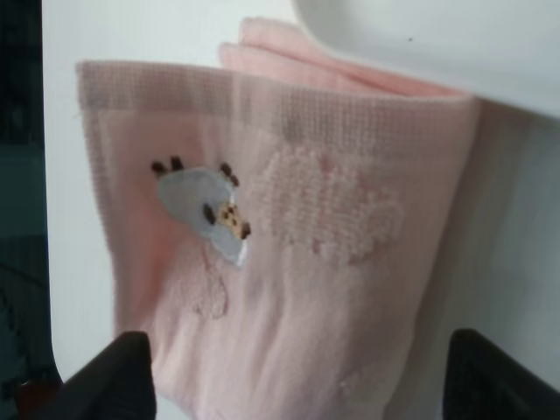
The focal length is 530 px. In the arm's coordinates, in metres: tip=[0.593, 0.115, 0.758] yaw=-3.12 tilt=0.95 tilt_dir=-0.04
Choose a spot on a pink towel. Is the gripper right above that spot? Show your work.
Pink towel: pixel (289, 324)
Where the gripper would land: (368, 319)
Error right in the image ~ -0.021 m
Error up in the image ~ -0.009 m
Image right, in the arm's axes = (cos(yaw), sin(yaw)) = (cos(-3.12), sin(-3.12)) = (-1.000, -0.022)
Image up, in the arm's axes = (-sin(yaw), cos(yaw)) = (0.022, -1.000)
Move = error right * image right + error up * image up = -0.021 * (-1.000, -0.022) + (-0.009) * (0.022, -1.000) = (0.021, 0.009) m
Target = tip + move = (0.593, 0.115) + (0.021, 0.009) = (0.614, 0.124) m
Distance to move = sqrt(0.021**2 + 0.009**2) = 0.023 m
Lined up (within 0.02 m)? 0.023 >= 0.02, so no
